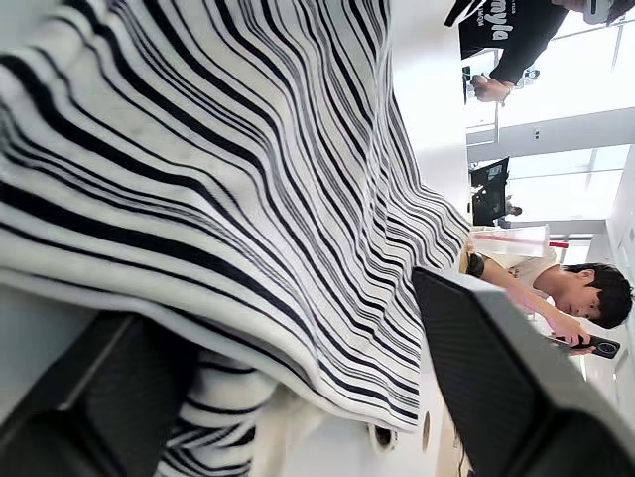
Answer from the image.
From the viewpoint of this photo, the striped T-shirt near (199,159) is 8.1 centimeters away.
The distance separating the striped T-shirt near (199,159) and the spot at (206,395) is roughly 6.1 centimeters.
Along the camera's viewing axis, the spot at (136,149) is 7.4 centimeters out.
From the lens, the spot at (20,438) is about 4.4 centimeters away.
The distance from the camera to the spot at (206,395) is 7.6 centimeters.
In the comparison between the spot at (87,44) and the spot at (402,384), the closer to the camera is the spot at (87,44).
From the lens, the spot at (487,425) is about 6.5 centimeters away.
The estimated depth of the spot at (151,116) from the camera is 7.8 centimeters.
